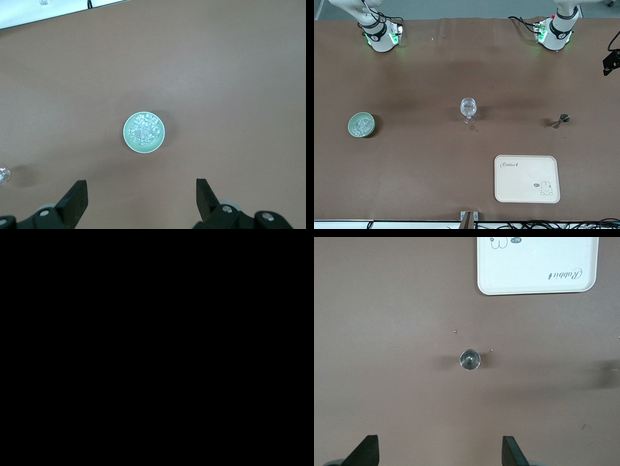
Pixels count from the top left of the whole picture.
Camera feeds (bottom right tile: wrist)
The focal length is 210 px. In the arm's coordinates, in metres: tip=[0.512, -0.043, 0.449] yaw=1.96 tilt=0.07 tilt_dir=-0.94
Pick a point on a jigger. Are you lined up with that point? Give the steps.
Jigger: at (469, 360)
Spot straight below the gripper: (461, 373)
Offset right in the image ≈ 0.026 m
Offset up in the image ≈ 0.041 m
Image right, in the arm's axes = (cos(yaw), sin(yaw)) = (cos(1.96), sin(1.96)) = (-0.379, 0.925)
Image up, in the arm's axes = (-sin(yaw), cos(yaw)) = (-0.925, -0.379)
Move = offset right × image right + offset up × image up = 0.026 × (-0.379, 0.925) + 0.041 × (-0.925, -0.379) = (-0.048, 0.009) m
New position = tip + move = (0.512, -0.043) + (-0.048, 0.009) = (0.464, -0.034) m
Distance to move = √((-0.048)² + 0.009²) = 0.049 m
Lined up (within 0.02 m)? 0.049 ≥ 0.02, so no
